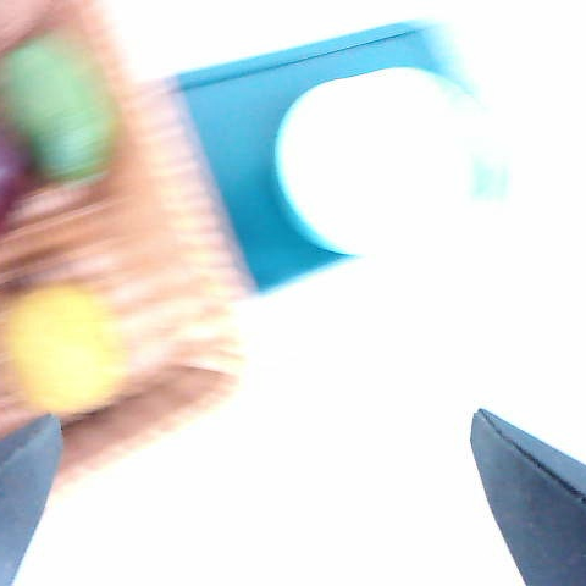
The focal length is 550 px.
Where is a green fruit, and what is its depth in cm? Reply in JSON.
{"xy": [54, 98], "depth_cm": 29.0}
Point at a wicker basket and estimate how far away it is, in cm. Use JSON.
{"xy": [138, 235], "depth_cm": 34.2}
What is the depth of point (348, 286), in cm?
39.1
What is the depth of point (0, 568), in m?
0.100
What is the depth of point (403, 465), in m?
0.381
